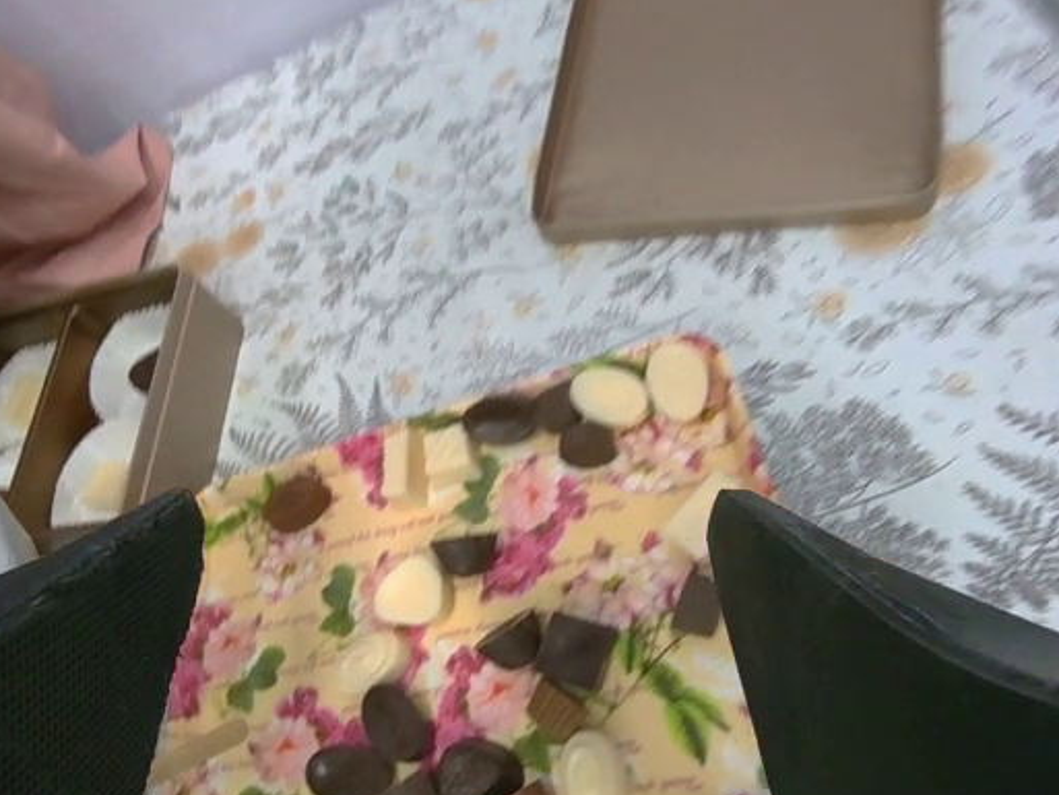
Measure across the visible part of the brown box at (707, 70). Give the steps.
Real size ≈ 21.1 cm
Edge pixels: (560, 70), (940, 70)
Apparent size = 940 − 560 = 380 px
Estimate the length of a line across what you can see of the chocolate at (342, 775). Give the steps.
Real size ≈ 3.7 cm
Edge pixels: (306, 775), (393, 775)
Apparent size = 393 − 306 = 87 px
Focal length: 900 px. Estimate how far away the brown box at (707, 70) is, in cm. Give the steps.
Depth = focal length × real size ÷ apparent size = 900 × 21.1 ÷ 380 = 50.0 cm
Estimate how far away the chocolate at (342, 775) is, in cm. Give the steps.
Depth = focal length × real size ÷ apparent size = 900 × 3.7 ÷ 87 = 38.3 cm
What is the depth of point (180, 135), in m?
0.700
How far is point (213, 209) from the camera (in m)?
0.635
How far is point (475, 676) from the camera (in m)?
0.388
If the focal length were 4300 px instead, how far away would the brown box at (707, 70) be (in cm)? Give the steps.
Depth = focal length × real size ÷ apparent size = 4300 × 21.1 ÷ 380 = 238.8 cm
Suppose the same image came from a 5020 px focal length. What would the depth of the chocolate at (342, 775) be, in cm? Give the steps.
Depth = focal length × real size ÷ apparent size = 5020 × 3.7 ÷ 87 = 213.5 cm
